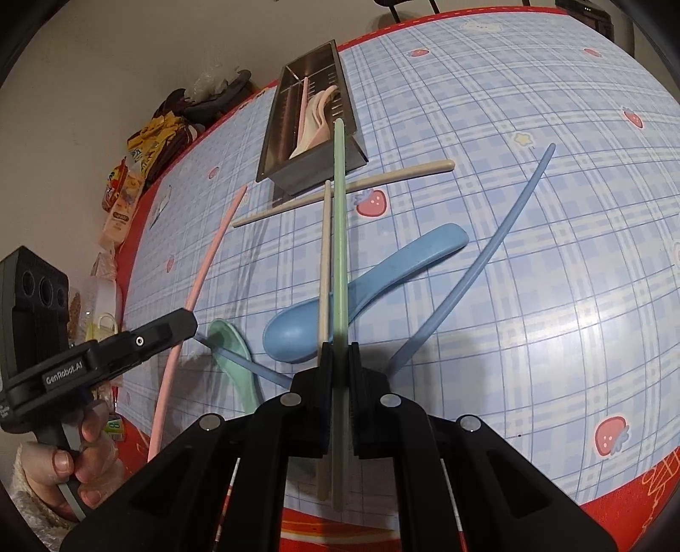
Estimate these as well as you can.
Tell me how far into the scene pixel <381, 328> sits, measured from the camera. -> I'd estimate 158 millimetres.
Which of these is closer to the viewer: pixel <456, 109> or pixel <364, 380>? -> Pixel <364, 380> is nearer the lens.
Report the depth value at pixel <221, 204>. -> The depth is 307 millimetres.
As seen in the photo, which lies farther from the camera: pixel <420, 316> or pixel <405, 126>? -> I think pixel <405, 126>.
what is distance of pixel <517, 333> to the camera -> Somewhere near 117 millimetres.
